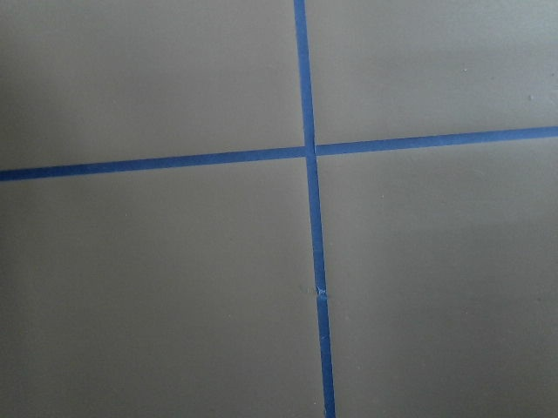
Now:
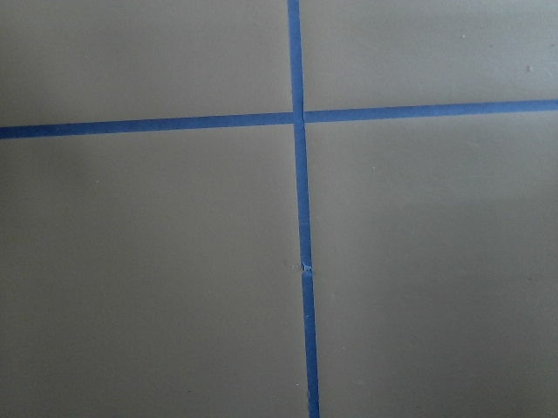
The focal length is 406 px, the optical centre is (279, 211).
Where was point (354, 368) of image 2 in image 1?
[369, 388]
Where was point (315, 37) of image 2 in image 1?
[324, 76]
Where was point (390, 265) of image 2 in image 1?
[401, 288]
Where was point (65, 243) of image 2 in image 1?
[96, 272]
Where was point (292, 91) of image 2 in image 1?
[304, 127]
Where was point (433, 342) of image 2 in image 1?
[445, 362]
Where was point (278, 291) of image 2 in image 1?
[294, 314]
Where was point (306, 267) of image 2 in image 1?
[321, 291]
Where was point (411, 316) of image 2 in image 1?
[422, 337]
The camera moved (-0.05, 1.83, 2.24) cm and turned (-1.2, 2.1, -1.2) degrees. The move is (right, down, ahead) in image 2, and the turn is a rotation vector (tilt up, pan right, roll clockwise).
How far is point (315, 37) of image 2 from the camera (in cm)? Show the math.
Same point in image 1: (324, 76)
Lens distortion: small
Without the rotation = (324, 76) rotated by (1.2, -2.1, 1.2) degrees = (312, 68)
Shift in y = 68 - 37 = 31 px
Pixels from centre = 68 - 211 = -143 px
Depth = (focal length * move down - pixels from centre * move ahead) / shift = (406 * 1.83 - (-143) * 2.24) / 31 = (742.98 - (-320.32)) / 31 = 1063.3 / 31 = 34.3 cm
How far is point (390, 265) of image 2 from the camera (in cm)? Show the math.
Same point in image 1: (401, 288)
Lens distortion: small
Without the rotation = (401, 288) rotated by (1.2, -2.1, 1.2) degrees = (383, 281)
Shift in y = 281 - 265 = 16 px
Pixels from centre = 281 - 211 = 70 px
Depth = (focal length * move down - pixels from centre * move ahead) / shift = (406 * 1.83 - 70 * 2.24) / 16 = (742.98 - 156.8) / 16 = 586.18 / 16 = 36.6 cm
